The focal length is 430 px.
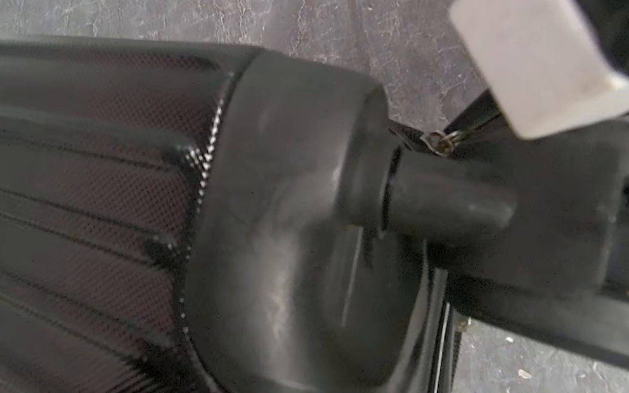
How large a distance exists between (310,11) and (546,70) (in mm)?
268

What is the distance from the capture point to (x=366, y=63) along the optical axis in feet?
1.014

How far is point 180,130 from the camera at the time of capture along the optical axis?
8.9cm

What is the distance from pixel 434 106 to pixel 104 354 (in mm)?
257

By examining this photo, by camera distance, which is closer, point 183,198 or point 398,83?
point 183,198

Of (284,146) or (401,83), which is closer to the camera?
(284,146)

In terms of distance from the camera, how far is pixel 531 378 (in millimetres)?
273

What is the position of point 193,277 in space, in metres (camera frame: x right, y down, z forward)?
(-0.025, 0.016, 0.085)

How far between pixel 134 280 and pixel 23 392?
45 mm

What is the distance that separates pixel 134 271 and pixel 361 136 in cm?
5.6

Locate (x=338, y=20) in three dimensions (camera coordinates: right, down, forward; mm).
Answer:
(14, -118, 315)

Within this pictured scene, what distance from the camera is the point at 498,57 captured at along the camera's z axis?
0.277ft

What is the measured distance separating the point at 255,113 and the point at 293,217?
21 millimetres

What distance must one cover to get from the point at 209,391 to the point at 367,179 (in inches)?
2.00

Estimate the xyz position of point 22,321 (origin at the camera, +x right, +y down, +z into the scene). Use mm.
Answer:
(-76, 31, 98)

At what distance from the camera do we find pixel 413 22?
304 millimetres

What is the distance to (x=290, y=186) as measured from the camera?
0.085m

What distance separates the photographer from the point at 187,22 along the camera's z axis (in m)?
0.342

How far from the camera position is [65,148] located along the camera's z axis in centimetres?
9.9

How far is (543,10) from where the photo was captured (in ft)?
0.250
